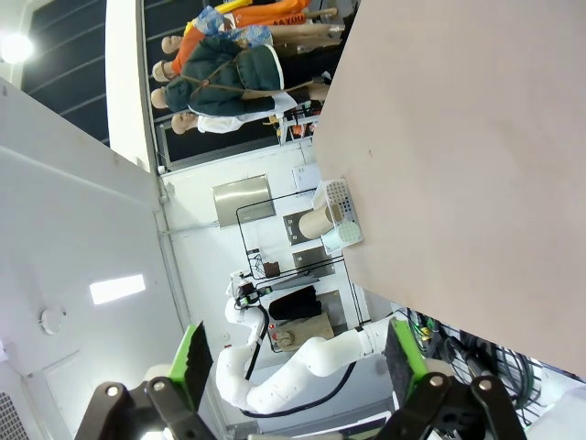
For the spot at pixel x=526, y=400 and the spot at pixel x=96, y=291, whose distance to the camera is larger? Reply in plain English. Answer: The spot at pixel x=96, y=291 is further.
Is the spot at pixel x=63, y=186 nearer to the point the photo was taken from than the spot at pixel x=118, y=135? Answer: Yes
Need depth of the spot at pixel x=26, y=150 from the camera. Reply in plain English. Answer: I'd estimate 1.58 m.
